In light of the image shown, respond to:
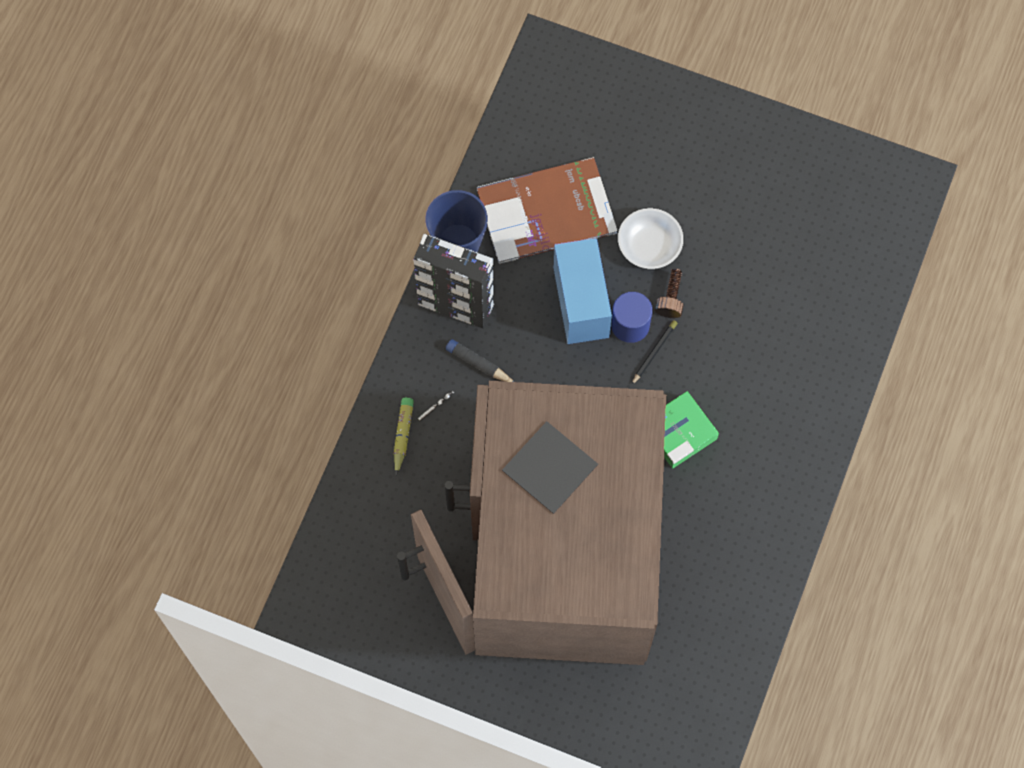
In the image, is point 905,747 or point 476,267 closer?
point 476,267

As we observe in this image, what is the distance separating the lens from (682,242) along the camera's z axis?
119.27 inches

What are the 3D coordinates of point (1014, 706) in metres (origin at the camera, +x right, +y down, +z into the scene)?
(0.850, 0.546, 3.632)

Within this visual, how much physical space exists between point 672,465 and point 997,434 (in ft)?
3.494

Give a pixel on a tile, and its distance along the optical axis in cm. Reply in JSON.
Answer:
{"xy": [550, 467], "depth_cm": 271.4}

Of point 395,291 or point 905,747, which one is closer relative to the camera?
point 905,747

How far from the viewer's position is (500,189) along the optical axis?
3.074m

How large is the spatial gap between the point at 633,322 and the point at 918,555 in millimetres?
1009

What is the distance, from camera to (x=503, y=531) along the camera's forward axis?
2690mm

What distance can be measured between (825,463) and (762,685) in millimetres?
323

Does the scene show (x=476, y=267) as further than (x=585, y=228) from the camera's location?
No

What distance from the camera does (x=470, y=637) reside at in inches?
109.35

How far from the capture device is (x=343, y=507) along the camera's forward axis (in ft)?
9.612

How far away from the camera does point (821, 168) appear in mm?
3096

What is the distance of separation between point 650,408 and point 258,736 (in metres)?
0.777

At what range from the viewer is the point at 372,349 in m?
3.842

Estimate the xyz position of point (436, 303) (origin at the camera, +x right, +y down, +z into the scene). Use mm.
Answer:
(-105, -112, 2992)

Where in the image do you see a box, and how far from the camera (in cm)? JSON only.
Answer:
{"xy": [454, 280], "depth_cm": 288.2}

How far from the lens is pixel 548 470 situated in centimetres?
271.2
